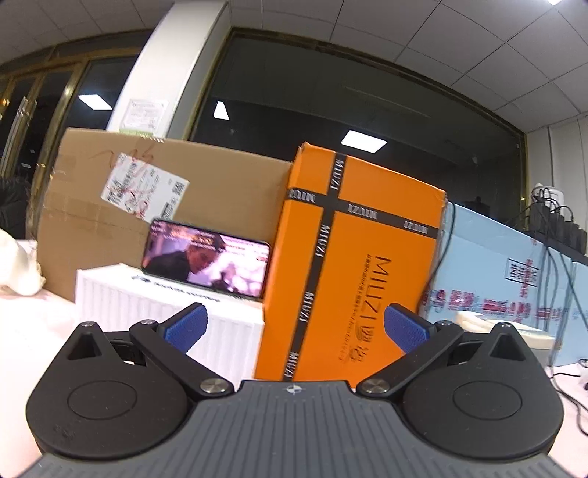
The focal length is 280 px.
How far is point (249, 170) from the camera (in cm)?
37.2
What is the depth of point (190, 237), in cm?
34.0
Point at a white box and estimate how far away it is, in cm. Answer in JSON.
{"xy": [113, 296], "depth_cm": 24.2}
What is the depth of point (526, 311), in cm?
38.8
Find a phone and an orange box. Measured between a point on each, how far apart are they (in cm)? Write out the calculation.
Phone: pixel (180, 253), depth ~ 33.6 cm
Orange box: pixel (356, 241), depth ~ 32.1 cm
Difference across the image ~ 22.1 cm
Depth difference = 33.6 - 32.1 = 1.5 cm
Total distance = sqrt(difference across the image**2 + depth difference**2) = sqrt(22.1**2 + 1.5**2) = 22.2 cm
